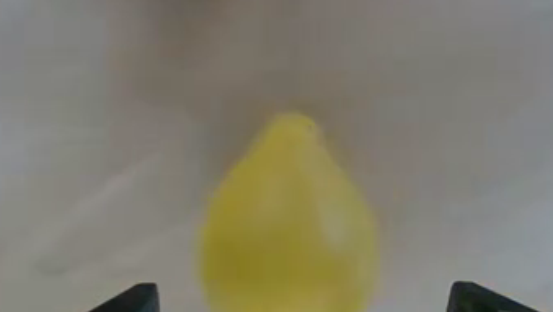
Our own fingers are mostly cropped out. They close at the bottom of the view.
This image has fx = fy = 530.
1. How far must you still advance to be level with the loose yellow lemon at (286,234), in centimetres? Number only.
4
